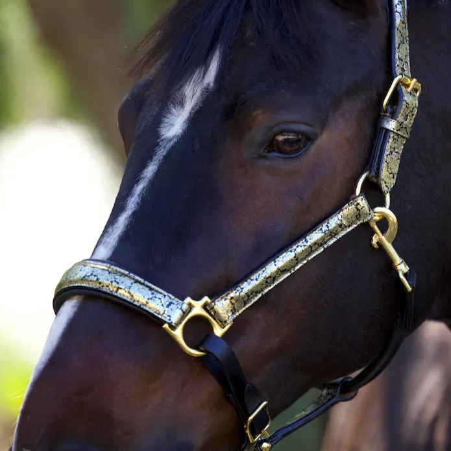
[request] Determine whether the gold metal ring seen at (195, 313) is positioned at a distance of less than 9 ft from the camera. Answer yes or no.
[reply] yes
[request] What's the z-distance of point (414, 67) from the camera? Answer in a sentence.
[reply] Point (414, 67) sits about 4.7 ft away.
[request] How far is point (301, 84) from where the picture was taken? Answer in a sentence.
[reply] I'd estimate 4.4 ft.
[request] Tell me the distance from the camera to point (411, 259). Answer in a sentence.
[reply] Point (411, 259) sits about 4.6 ft away.
